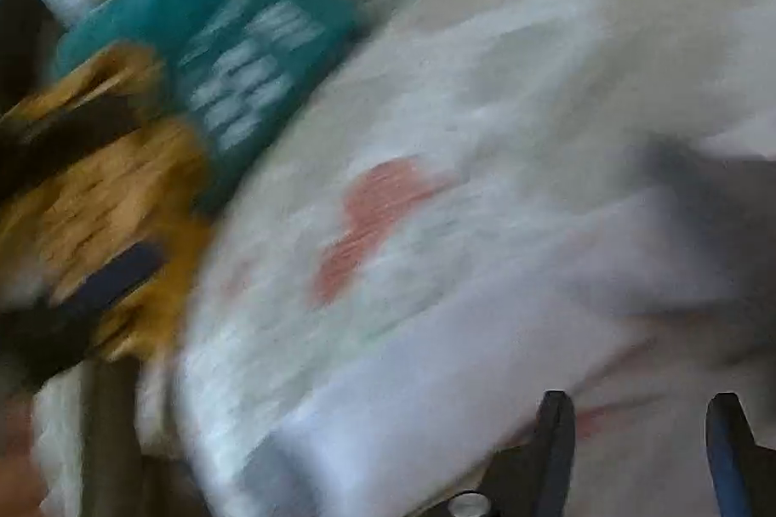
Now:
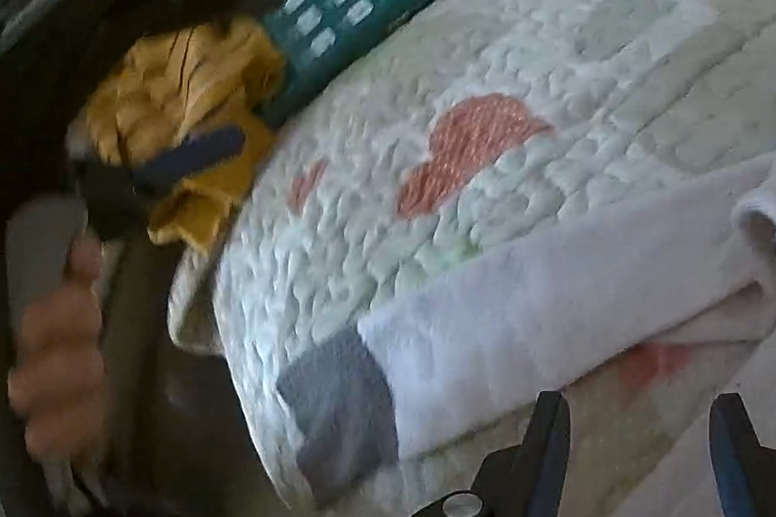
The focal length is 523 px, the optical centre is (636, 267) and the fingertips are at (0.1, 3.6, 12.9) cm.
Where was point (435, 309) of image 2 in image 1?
[357, 396]
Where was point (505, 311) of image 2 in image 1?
[419, 389]
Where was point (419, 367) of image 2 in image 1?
[350, 457]
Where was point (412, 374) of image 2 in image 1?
[344, 464]
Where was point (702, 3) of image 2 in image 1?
[598, 19]
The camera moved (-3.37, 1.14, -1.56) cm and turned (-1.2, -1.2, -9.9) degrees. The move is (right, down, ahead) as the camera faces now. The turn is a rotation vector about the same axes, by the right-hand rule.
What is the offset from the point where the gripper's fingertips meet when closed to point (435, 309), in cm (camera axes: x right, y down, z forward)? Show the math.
In image 1: (357, 396)
Lens distortion: too large to triangulate
Depth ≈ 20.6 cm
Right of the camera ≈ -8.4 cm
Down from the camera ≈ 1.7 cm
From the fingertips = (right, down, depth) − fingertips = (-8.4, 1.7, 20.6) − (0.1, 3.6, 12.9) = (-8.5, -1.9, 7.7) cm
If I closed now, would that point be between the fingertips? no
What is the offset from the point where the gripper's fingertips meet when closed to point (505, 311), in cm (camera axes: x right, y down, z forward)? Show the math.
In image 1: (419, 389)
Lens distortion: too large to triangulate
Depth ≈ 20.1 cm
Right of the camera = (x − centre x) × depth / focal length = (505 − 636) × 20.1 / 523 = -5.0 cm
Down from the camera = (y − centre y) × depth / focal length = (311 − 267) × 20.1 / 523 = 1.7 cm
From the fingertips = (right, down, depth) − fingertips = (-5.0, 1.7, 20.1) − (0.1, 3.6, 12.9) = (-5.1, -1.9, 7.2) cm
If I closed now, would that point be between the fingertips? no
